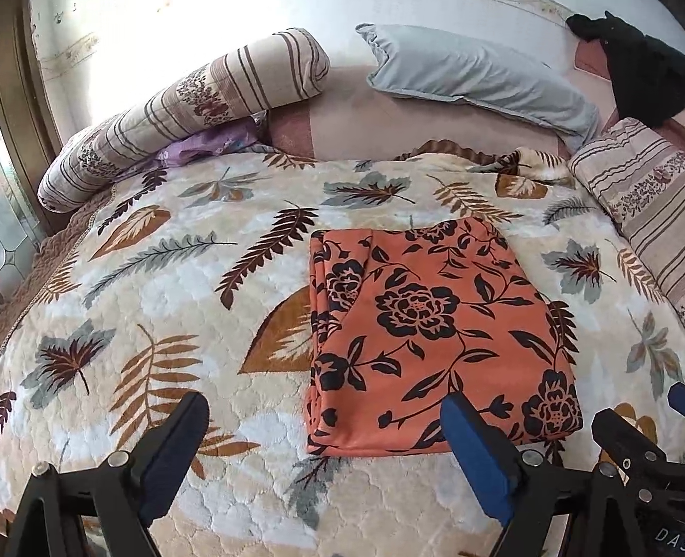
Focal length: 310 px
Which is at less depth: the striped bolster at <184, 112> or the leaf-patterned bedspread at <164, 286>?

leaf-patterned bedspread

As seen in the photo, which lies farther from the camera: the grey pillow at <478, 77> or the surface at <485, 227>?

grey pillow at <478, 77>

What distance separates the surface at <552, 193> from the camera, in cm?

55.7

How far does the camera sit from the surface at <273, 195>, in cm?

51.3

